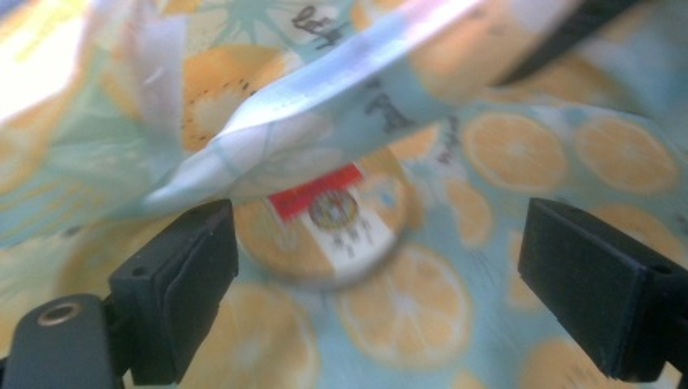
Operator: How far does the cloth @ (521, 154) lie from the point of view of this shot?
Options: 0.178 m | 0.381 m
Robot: 0.178 m
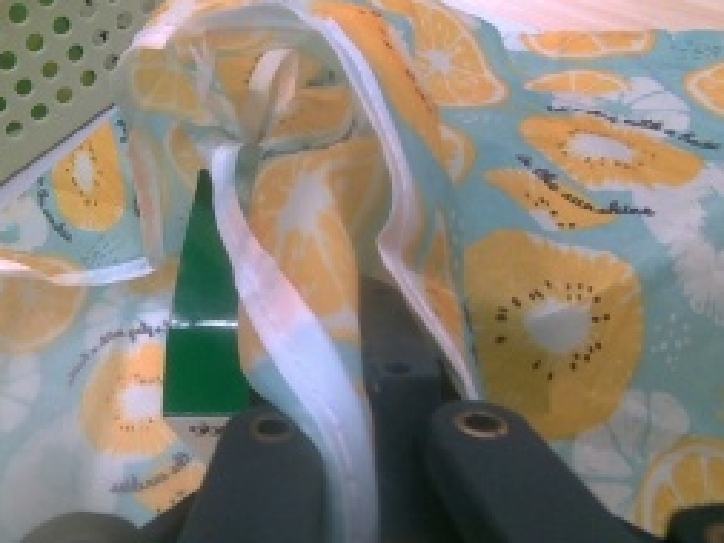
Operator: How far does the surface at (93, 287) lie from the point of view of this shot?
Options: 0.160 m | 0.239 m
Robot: 0.239 m
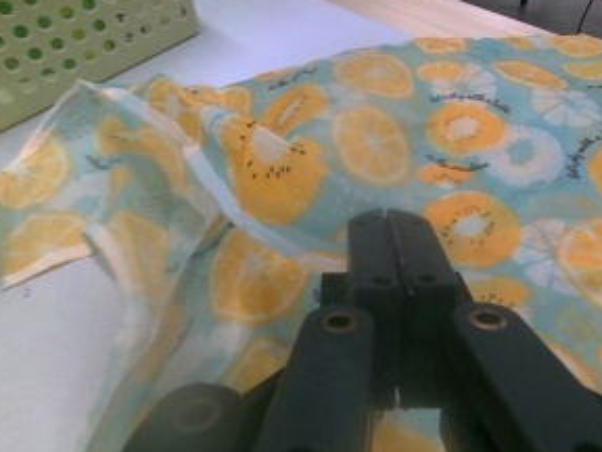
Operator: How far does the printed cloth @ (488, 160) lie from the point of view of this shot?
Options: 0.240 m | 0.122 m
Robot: 0.240 m
